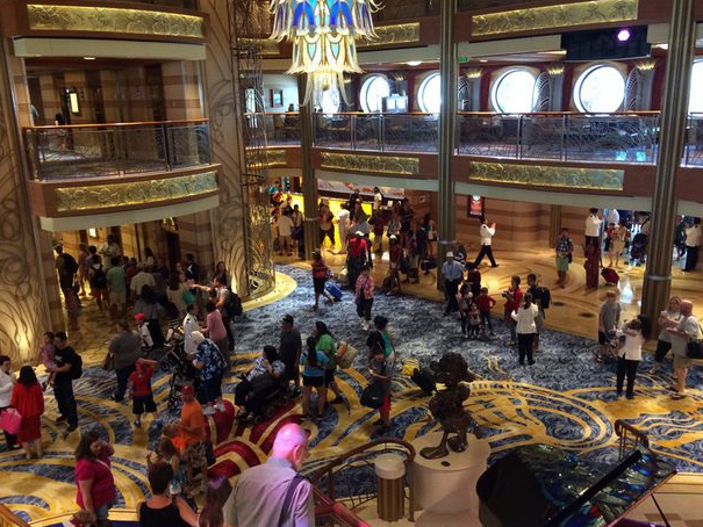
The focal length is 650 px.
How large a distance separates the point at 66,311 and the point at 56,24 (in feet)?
20.4

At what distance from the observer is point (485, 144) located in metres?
14.9

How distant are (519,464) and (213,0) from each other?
41.2 ft

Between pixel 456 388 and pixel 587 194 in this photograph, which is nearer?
pixel 456 388

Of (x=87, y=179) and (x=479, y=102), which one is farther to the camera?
(x=479, y=102)

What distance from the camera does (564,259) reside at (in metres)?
15.5

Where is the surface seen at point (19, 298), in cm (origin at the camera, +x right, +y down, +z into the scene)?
(-627, 67, 1229)

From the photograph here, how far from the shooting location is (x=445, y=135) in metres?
14.9

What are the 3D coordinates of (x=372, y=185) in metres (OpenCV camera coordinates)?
(0.54, -2.01, 16.66)

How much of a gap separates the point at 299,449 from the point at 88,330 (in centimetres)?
1165

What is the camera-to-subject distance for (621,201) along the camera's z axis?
485 inches

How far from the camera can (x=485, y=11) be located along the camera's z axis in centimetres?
1377

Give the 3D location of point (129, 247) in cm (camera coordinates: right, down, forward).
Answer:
(-658, -46, 1929)

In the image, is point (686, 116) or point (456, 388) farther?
point (686, 116)

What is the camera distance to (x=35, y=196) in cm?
1180

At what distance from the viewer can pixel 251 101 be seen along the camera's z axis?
16.2 meters

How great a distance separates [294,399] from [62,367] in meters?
3.44

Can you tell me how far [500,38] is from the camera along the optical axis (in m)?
13.8

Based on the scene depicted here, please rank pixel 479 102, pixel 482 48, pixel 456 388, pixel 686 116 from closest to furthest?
1. pixel 456 388
2. pixel 686 116
3. pixel 482 48
4. pixel 479 102

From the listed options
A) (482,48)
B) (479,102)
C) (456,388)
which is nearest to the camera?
(456,388)

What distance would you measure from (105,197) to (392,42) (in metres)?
7.76

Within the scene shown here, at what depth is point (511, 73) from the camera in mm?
19333

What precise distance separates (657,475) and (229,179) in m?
12.3
